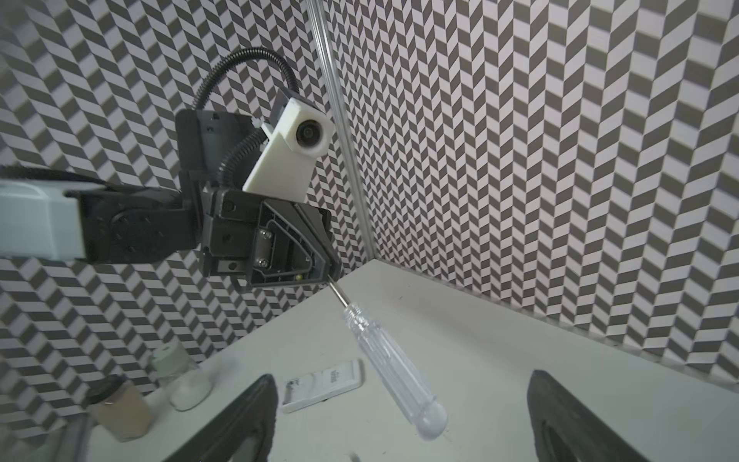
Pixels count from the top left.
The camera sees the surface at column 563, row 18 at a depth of 34.5 centimetres.
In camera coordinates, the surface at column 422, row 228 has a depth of 70.7 centimetres.
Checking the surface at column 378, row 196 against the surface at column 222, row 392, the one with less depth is the surface at column 222, row 392.
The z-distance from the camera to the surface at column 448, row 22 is 45.0 centimetres.
